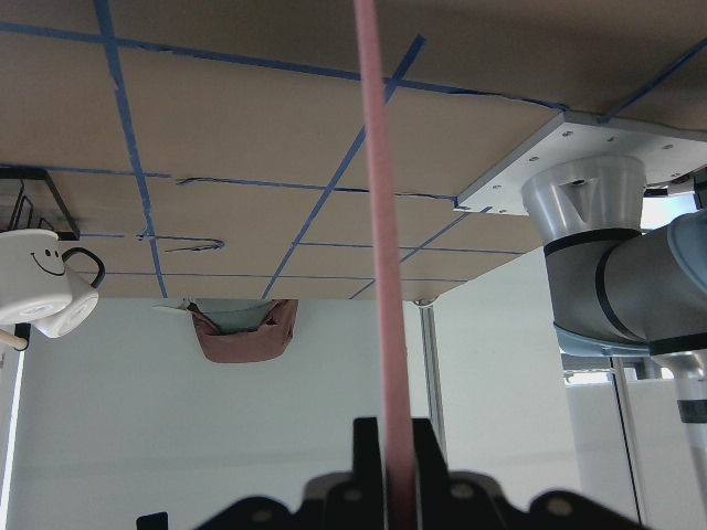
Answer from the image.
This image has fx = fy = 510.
Camera-to-point at (516, 42) range?
A: 0.250 m
B: 0.423 m
=> B
Camera-to-point at (107, 43) range?
A: 0.119 m
B: 0.394 m
C: 0.217 m
=> B
Camera-to-point at (288, 389) range?
A: 4.342 m
B: 2.383 m
=> B
Camera-to-point at (251, 444) range?
A: 1.471 m
B: 3.570 m
C: 2.292 m
D: 5.562 m
=> C
Camera-to-point at (21, 389) range?
A: 4.316 m
B: 2.110 m
=> B
Camera-to-point at (601, 220) range?
A: 0.608 m
B: 0.885 m
=> A
